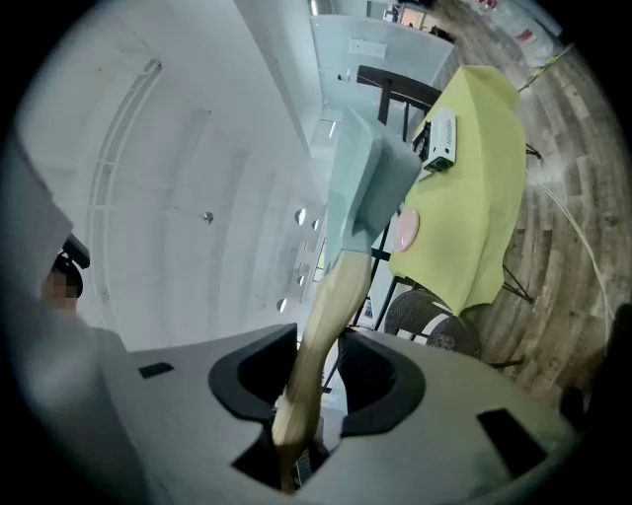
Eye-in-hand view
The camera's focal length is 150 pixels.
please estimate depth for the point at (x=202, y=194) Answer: 248.8cm.
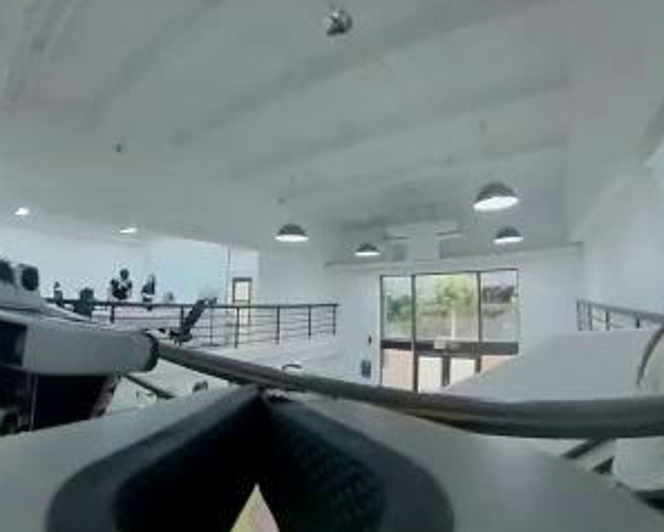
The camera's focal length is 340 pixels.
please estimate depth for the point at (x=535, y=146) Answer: 525.0cm.
